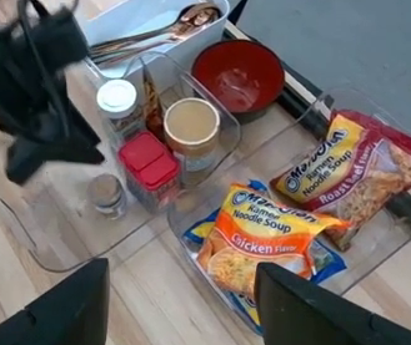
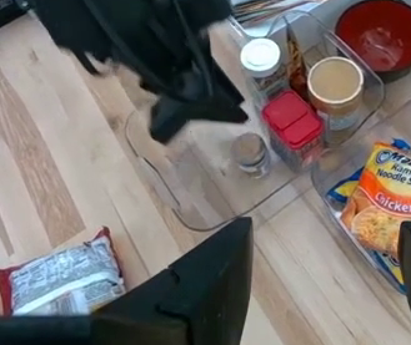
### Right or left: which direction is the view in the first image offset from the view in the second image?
right

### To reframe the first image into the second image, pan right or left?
left

